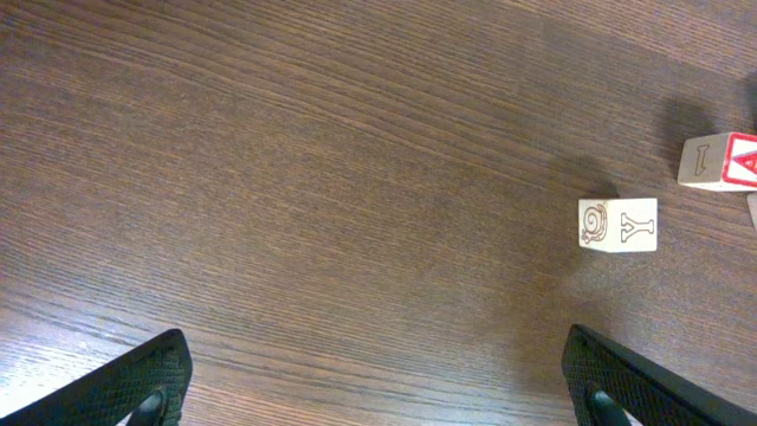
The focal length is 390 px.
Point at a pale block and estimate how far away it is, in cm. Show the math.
Position in the image: (616, 220)
Endpoints: (618, 199), (618, 252)
Span in the image = 252 - 199 = 53 px
True span: about 3.0 cm
Depth = focal length * true span / span in the image = 390 * 3.0 / 53 = 22.1 cm
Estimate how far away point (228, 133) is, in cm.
23.1
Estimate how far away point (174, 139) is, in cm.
22.9
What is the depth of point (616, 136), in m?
0.246
